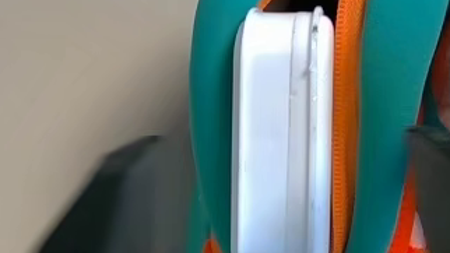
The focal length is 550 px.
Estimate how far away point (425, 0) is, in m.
0.157
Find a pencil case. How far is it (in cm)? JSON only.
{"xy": [281, 143], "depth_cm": 16.2}
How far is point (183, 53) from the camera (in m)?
0.474
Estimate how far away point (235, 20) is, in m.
0.172
